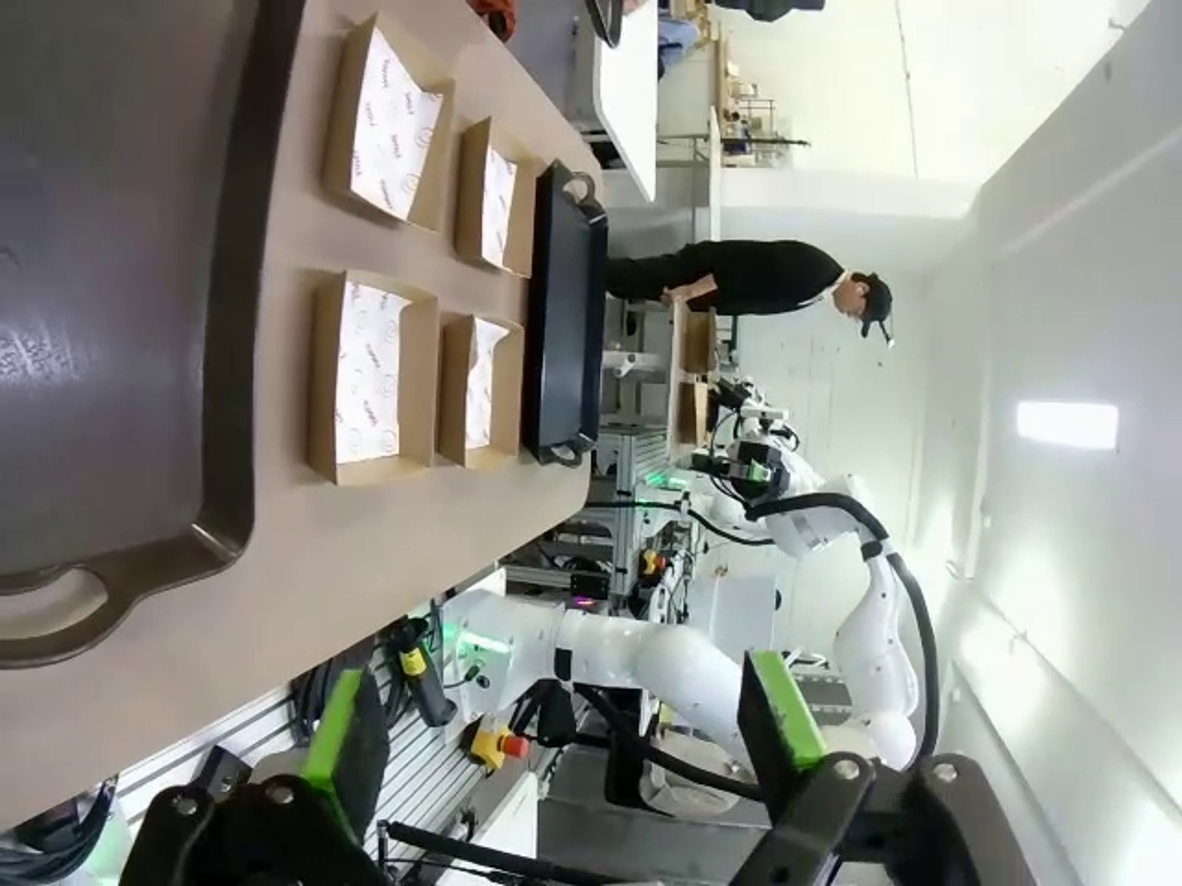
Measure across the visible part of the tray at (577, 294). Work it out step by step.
Real size ~ 40.5 cm
Edges: (558, 461), (573, 174)
Size in pixels = sqrt((573 - 558)**2 + (461 - 174)**2) = 287 px
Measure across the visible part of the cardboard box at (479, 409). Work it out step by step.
Real size ~ 15.5 cm
Edges: (477, 468), (484, 318)
Size in pixels = sqrt((484 - 477)**2 + (468 - 318)**2) = 150 px
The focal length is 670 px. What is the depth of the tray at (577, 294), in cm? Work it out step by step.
Distance from the camera = focal length * real size / size in pixels = 670 * 40.5 / 287 = 94.5 cm
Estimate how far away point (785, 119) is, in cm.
398.0
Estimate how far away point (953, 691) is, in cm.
352.3
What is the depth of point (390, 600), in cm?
55.5
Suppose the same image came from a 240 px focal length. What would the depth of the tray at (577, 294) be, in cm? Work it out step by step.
Distance from the camera = focal length * real size / size in pixels = 240 * 40.5 / 287 = 33.9 cm
